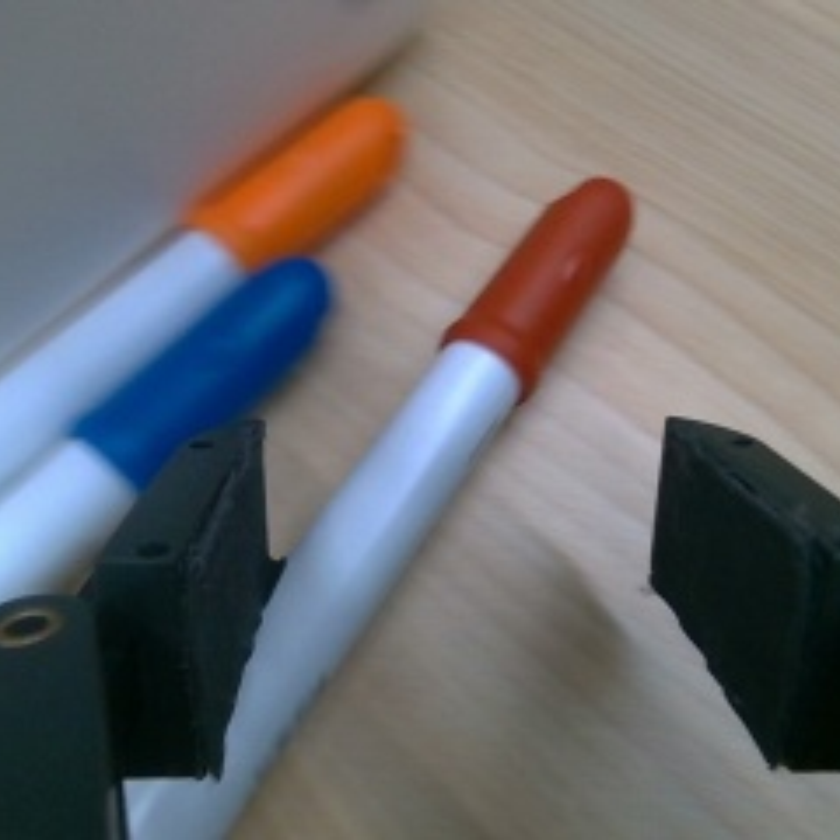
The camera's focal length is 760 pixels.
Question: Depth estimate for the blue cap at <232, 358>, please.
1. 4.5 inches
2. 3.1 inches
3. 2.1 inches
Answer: 1

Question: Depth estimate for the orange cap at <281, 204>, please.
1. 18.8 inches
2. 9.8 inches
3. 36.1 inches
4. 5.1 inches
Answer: 4

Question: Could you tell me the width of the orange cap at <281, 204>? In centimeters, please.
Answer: 1.5 centimeters

